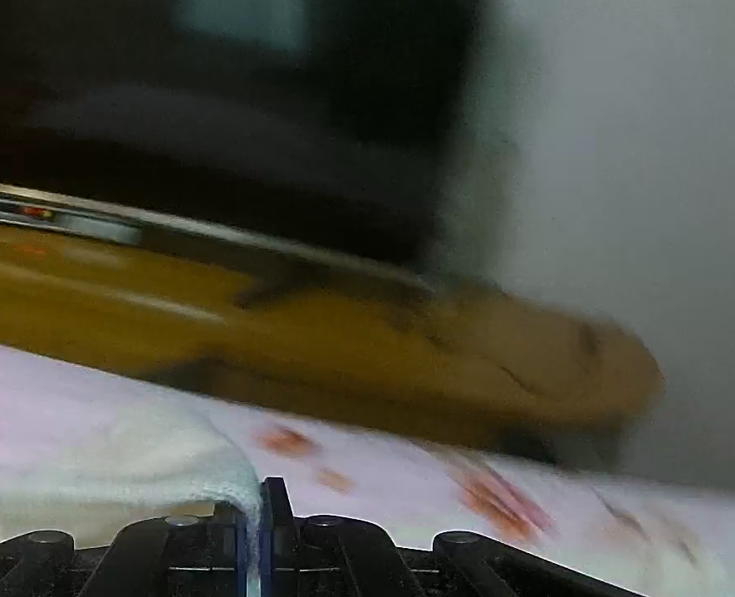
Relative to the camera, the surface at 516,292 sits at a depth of 42.7 inches.
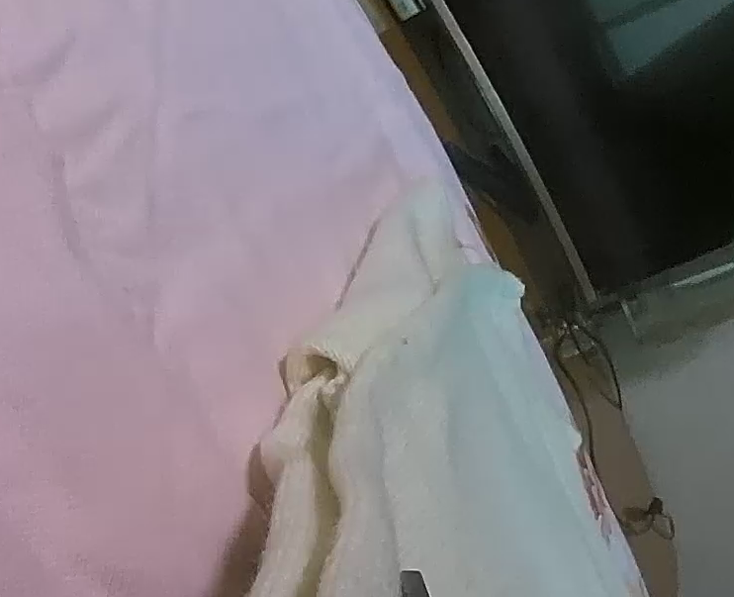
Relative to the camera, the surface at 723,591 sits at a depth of 42.2 inches.
